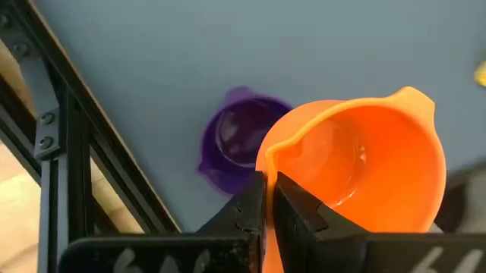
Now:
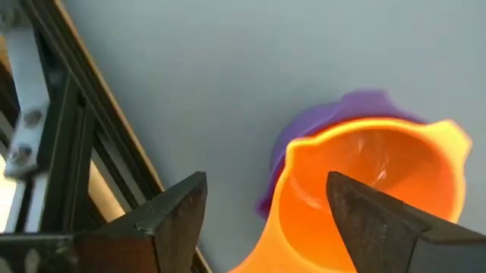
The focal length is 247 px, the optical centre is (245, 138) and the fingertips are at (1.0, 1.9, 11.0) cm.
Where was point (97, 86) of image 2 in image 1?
[87, 97]
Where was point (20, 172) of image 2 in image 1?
[46, 154]
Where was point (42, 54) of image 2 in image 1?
[50, 76]
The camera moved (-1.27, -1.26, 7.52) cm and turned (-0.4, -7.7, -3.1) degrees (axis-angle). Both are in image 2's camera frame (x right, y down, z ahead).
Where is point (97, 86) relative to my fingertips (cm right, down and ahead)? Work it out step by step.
Same point in image 1: (87, 97)
Lens distortion: small
With the camera's turn undone = (87, 97) rotated by (0.4, 7.7, 3.1) degrees = (132, 91)
Parallax in x = 132 − 97 = 35 px
Pixels from centre = 132 − 245 = -113 px
Depth = (focal length × move right − pixels from centre × move ahead) ÷ parallax = (247 × (-1.27) − (-113) × 7.52) ÷ 35 = (-313.69 − (-849.76)) ÷ 35 = 536.07 ÷ 35 = 15.3 cm
Right of the camera ≈ -9.3 cm
Down from the camera ≈ -3.3 cm
From the fingertips = (right, down, depth) − fingertips = (-9.3, -3.3, 15.3) − (1.0, 1.9, 11.0) = (-10.3, -5.2, 4.3) cm
Between the fingers? no
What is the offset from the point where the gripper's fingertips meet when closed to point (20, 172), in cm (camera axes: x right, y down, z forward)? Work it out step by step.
Same point in image 1: (46, 154)
Lens distortion: small
With the camera's turn undone = (46, 154) rotated by (0.4, 7.7, 3.1) degrees = (95, 142)
Parallax in x = 95 − 20 = 75 px
Pixels from centre = 95 − 245 = -150 px
Depth = (focal length × move right − pixels from centre × move ahead) ÷ parallax = (247 × (-1.27) − (-150) × 7.52) ÷ 75 = (-313.69 − (-1128)) ÷ 75 = 814.31 ÷ 75 = 10.9 cm
Right of the camera ≈ -10.1 cm
Down from the camera ≈ 1.5 cm
From the fingertips = (right, down, depth) − fingertips = (-10.1, 1.5, 10.9) − (1.0, 1.9, 11.0) = (-11.1, -0.4, -0.1) cm
Between the fingers? no
